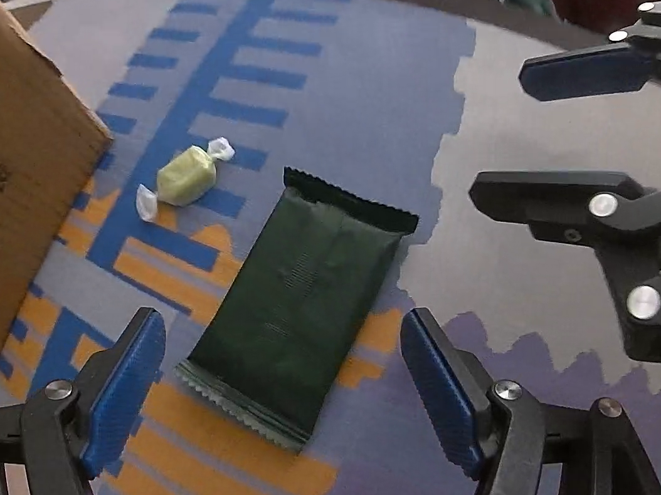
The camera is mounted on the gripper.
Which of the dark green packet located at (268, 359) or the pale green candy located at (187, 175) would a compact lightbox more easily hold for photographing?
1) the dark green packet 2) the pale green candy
2)
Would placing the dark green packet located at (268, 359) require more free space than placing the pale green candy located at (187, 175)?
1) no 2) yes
2)
